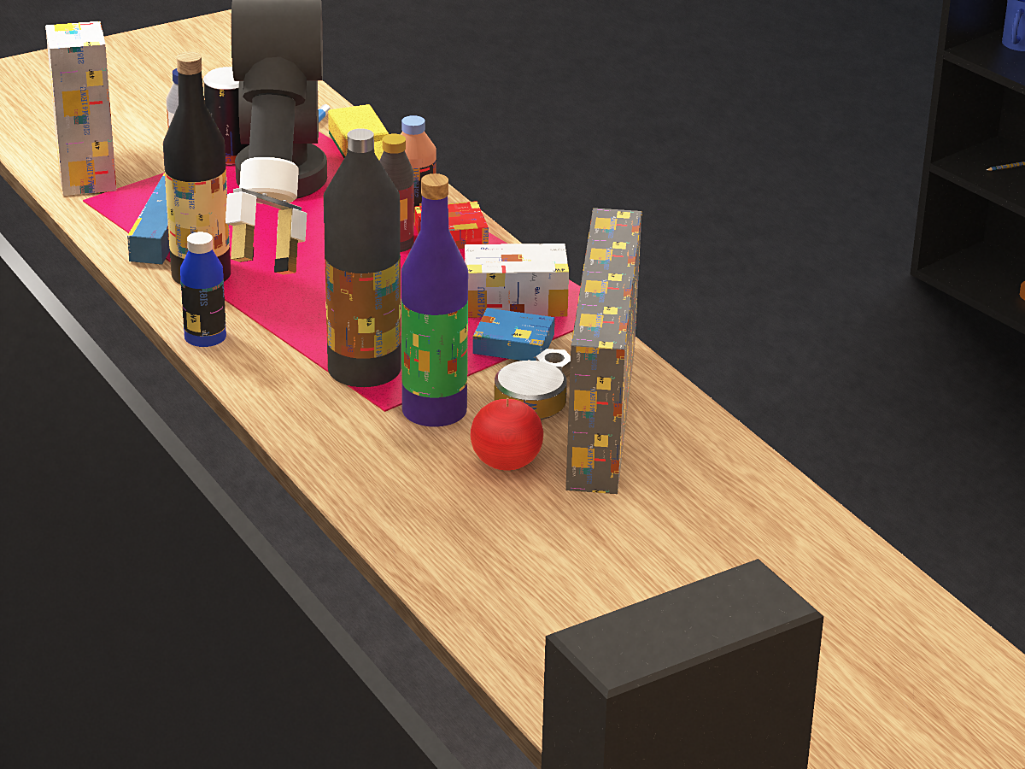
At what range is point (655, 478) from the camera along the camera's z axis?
2748mm

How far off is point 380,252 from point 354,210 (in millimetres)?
63

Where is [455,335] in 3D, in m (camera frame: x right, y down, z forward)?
(-0.064, -0.056, 2.768)

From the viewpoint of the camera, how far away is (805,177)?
5.063 meters

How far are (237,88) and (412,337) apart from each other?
69.1 centimetres

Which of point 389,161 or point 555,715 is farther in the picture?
point 389,161

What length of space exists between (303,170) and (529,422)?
2.363 feet

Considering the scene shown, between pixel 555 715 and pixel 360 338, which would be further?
pixel 360 338

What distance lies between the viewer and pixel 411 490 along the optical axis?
2.719 m

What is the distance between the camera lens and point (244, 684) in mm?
2428

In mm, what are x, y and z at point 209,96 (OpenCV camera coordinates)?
(-412, -392, 3318)

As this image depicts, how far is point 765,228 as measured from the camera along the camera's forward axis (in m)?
4.872

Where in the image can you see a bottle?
[434,316]

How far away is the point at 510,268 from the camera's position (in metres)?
3.009

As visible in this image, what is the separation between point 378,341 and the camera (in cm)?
286.4

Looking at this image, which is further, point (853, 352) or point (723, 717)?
point (853, 352)

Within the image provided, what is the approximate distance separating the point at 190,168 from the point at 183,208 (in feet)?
0.188

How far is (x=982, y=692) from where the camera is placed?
243.8 cm
